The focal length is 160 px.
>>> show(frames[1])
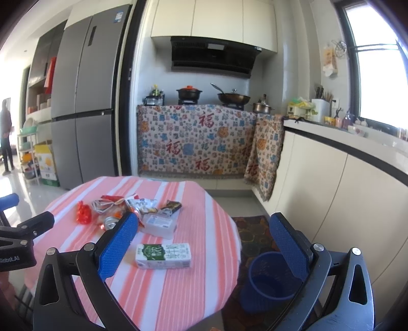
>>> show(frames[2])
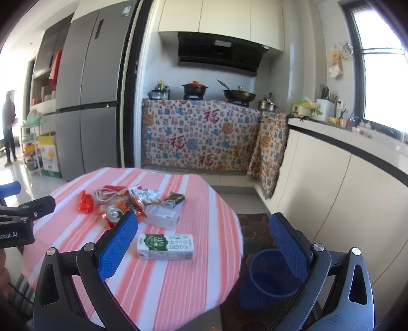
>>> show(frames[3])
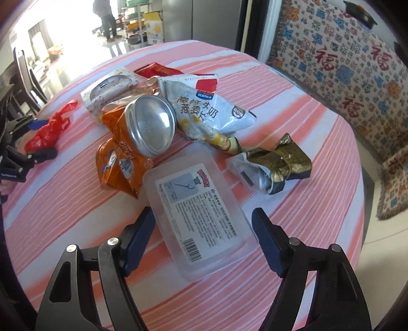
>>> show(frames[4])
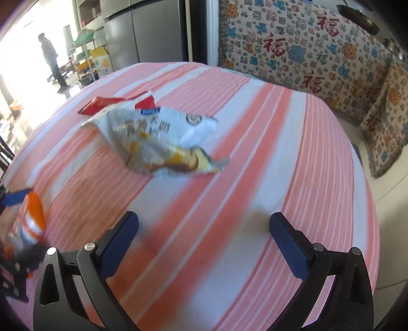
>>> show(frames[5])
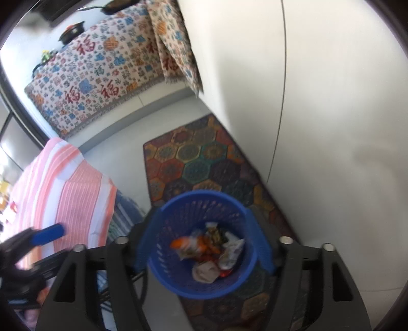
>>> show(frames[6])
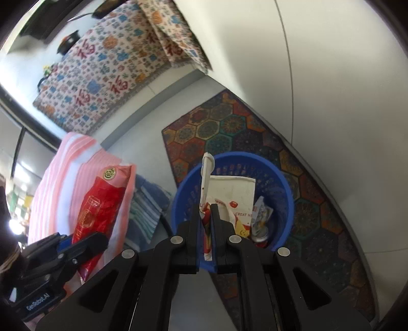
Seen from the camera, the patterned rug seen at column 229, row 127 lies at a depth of 68.9 centimeters.
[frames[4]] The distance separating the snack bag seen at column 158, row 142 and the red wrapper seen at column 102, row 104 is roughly 13.7 centimeters.
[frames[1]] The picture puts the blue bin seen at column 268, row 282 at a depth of 60.0 centimeters.
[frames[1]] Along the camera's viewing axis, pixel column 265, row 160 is 106.6 centimeters out.
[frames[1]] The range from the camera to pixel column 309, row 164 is 65.9 centimeters.
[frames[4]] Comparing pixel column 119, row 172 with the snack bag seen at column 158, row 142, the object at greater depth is pixel column 119, row 172.
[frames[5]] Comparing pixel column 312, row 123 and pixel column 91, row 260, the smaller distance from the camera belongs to pixel column 91, row 260.
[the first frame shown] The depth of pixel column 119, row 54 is 86.7 centimeters.
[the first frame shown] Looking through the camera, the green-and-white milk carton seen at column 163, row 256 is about 26.9 centimeters away.
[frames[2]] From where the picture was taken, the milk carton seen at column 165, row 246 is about 27.1 centimeters away.
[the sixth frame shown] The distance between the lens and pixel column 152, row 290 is 4.5 centimeters.
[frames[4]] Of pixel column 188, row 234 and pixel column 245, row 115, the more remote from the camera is pixel column 245, row 115.
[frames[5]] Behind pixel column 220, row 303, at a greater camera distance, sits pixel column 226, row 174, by 28.9 centimeters.
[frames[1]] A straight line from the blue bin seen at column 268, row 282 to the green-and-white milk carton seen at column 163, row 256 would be 67.6 centimeters long.
